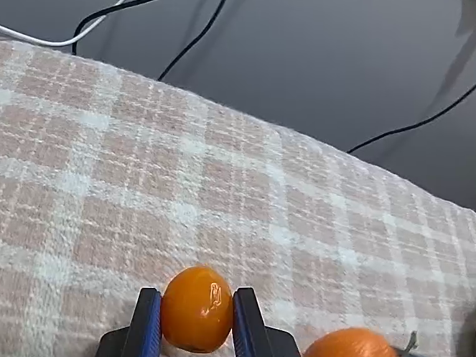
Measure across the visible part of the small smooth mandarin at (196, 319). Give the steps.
Actual size ≈ 2.9 cm
Endpoints: (196, 265), (196, 353)
Size in the image = 353 − 265 = 88 px
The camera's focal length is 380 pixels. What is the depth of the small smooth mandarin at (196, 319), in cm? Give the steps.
Depth = focal length × actual size ÷ size in the image = 380 × 2.9 ÷ 88 = 12.5 cm
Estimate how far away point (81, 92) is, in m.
0.176
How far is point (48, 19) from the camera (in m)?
0.312
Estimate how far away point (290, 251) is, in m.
0.180
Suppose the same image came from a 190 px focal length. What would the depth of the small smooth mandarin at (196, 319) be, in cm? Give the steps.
Depth = focal length × actual size ÷ size in the image = 190 × 2.9 ÷ 88 = 6.3 cm
